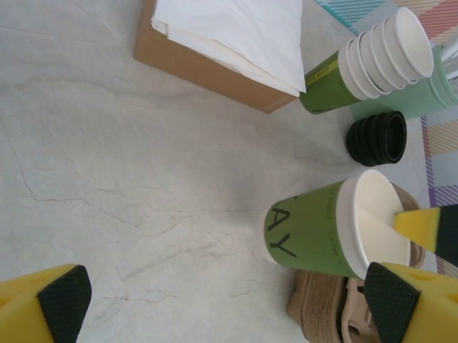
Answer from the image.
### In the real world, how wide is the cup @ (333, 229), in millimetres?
Somewhere near 70 millimetres.

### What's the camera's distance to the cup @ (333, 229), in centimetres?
About 20 centimetres from the camera.

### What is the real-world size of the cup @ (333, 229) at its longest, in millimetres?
Best guess, 119 millimetres.

